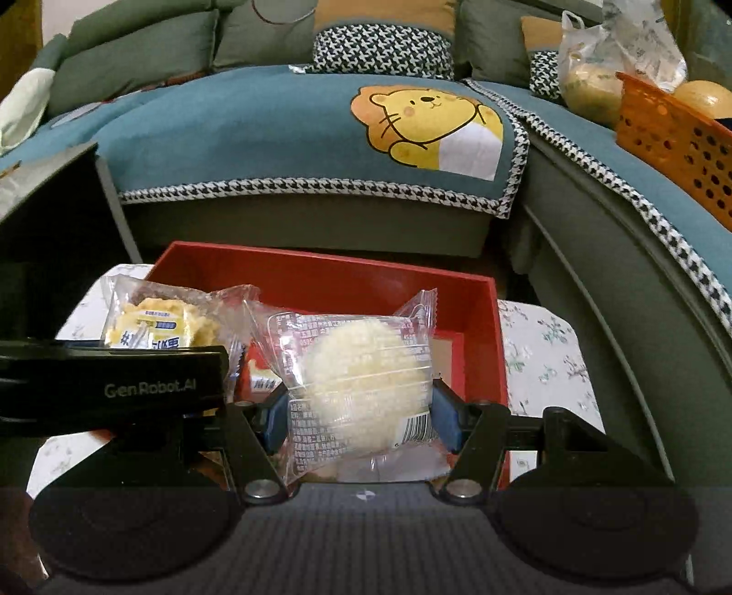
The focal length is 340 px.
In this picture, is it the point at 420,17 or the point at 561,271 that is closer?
the point at 561,271

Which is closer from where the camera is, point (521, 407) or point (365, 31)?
point (521, 407)

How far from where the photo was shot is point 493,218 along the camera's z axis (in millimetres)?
617

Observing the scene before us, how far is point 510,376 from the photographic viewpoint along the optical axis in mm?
272

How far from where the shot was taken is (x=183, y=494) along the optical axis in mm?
48

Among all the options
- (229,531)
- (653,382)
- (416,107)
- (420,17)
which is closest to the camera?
(229,531)

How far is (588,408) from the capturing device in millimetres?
248

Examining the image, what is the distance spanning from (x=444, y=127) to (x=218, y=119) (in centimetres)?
33.2

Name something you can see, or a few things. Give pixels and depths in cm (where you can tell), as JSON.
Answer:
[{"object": "pale round pastry", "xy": [366, 380], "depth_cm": 13.0}, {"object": "waffle cake packet", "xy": [160, 321]}, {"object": "orange basket", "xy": [677, 147]}, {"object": "red box", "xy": [320, 270], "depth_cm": 27.3}]

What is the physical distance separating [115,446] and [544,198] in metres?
0.554

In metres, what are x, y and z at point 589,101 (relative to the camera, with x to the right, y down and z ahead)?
(0.435, -0.400, 0.467)

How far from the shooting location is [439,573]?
36 mm

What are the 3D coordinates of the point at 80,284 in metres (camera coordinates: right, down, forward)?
(-0.501, -0.040, 0.444)

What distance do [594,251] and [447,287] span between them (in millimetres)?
239

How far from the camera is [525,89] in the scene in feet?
2.238

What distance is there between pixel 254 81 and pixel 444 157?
42.8cm

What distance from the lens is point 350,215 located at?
544mm

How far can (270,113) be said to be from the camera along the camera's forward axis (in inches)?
16.62
